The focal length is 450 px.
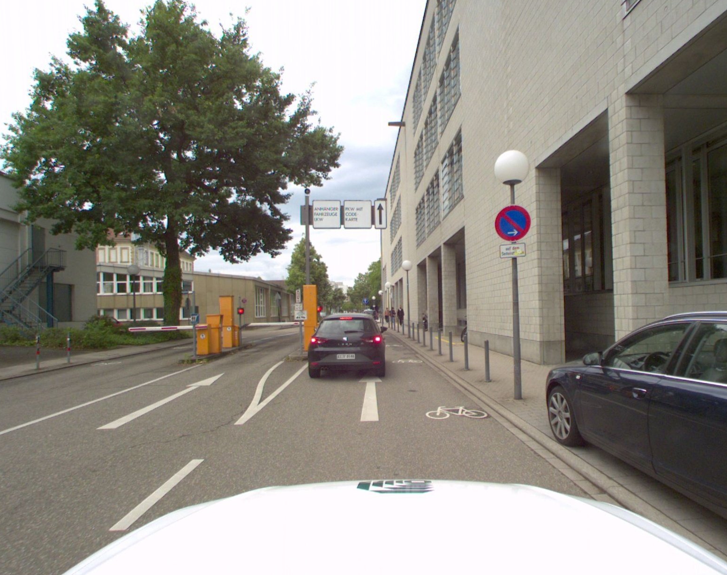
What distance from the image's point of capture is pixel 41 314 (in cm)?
2659

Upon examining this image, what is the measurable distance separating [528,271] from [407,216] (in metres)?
29.7

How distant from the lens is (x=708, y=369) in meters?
2.99

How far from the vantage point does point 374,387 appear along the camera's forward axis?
920 cm

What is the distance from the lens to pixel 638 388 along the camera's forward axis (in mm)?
3335

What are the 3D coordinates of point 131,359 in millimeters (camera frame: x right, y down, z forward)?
(-8153, 2513, 16444)

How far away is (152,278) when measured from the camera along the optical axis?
146 feet

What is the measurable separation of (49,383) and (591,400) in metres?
11.6

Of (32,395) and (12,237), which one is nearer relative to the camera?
(32,395)

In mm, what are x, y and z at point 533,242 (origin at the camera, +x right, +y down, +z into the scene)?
(4261, -1101, 11185)

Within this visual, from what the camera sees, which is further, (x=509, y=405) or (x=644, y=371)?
(x=509, y=405)

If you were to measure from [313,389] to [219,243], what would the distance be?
25289 millimetres

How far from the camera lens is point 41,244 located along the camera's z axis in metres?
26.6

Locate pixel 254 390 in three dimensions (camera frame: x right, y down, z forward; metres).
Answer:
(-2.04, 1.93, 8.66)

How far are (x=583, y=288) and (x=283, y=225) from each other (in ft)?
60.7

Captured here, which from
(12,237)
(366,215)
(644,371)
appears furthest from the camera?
(12,237)

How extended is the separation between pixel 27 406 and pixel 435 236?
68.3ft

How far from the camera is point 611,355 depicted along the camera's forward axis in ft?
13.5

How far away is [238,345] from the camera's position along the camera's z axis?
18.1 meters

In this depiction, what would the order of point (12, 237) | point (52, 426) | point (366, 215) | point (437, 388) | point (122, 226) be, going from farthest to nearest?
point (12, 237)
point (122, 226)
point (366, 215)
point (437, 388)
point (52, 426)

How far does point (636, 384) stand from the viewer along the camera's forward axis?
11.2 feet

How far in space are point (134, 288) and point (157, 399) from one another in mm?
46586
